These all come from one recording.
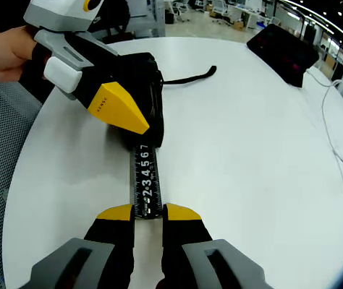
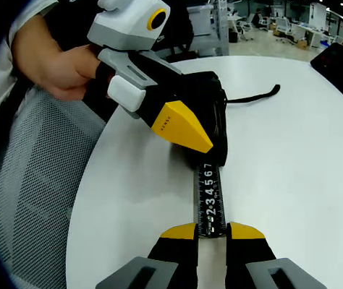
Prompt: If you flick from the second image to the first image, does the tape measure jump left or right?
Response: left

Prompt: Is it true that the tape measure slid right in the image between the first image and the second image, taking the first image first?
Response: yes

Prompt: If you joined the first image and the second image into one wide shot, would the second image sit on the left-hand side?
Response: yes

